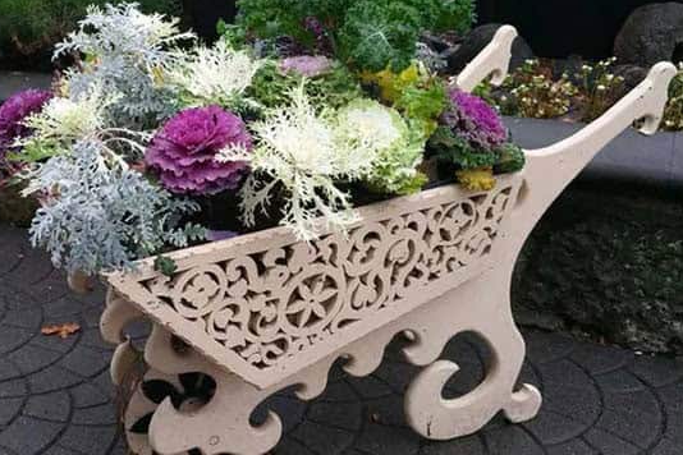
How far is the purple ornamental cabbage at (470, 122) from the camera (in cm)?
197.1
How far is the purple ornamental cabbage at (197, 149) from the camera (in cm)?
162.3
